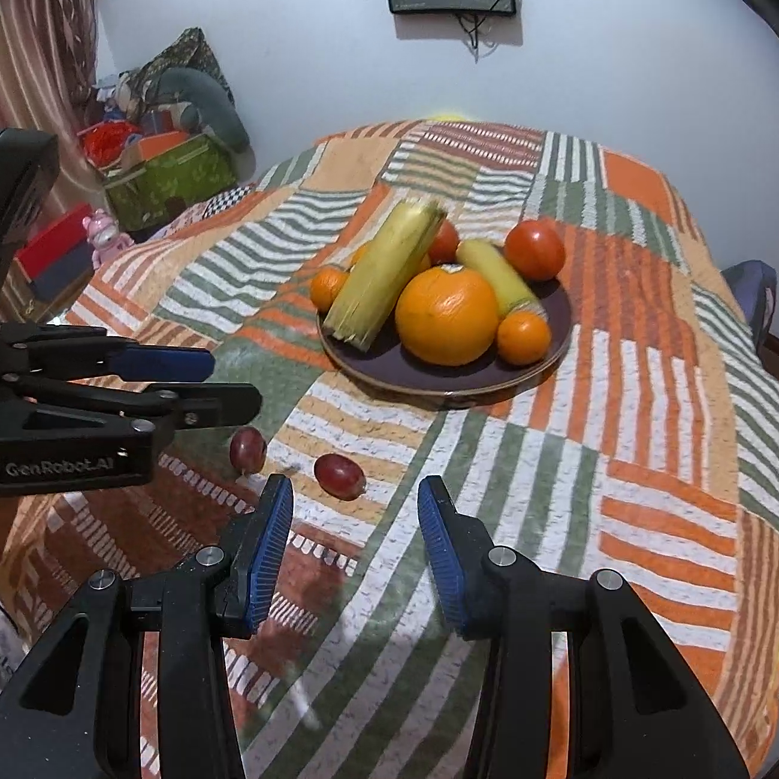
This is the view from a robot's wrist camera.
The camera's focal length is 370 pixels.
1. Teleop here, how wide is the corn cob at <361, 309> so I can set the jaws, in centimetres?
3.4
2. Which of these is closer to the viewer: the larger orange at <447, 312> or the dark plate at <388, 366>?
larger orange
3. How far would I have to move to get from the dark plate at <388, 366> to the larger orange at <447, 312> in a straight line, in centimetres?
5.9
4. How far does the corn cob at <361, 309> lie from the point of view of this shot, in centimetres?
23.0
